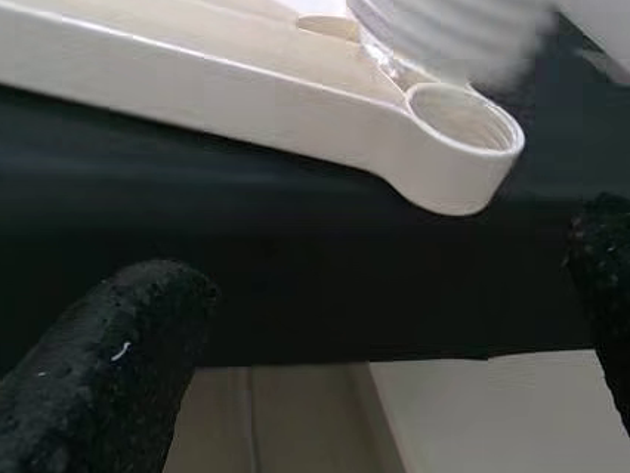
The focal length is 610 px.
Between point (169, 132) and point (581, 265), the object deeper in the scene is point (169, 132).
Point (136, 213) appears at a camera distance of 19.5cm.
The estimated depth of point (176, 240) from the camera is 20.1cm.
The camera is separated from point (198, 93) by 21.7cm.
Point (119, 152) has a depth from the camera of 20.9cm.
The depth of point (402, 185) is 22.8cm.
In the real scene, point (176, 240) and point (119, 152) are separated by 3.7cm, point to point.
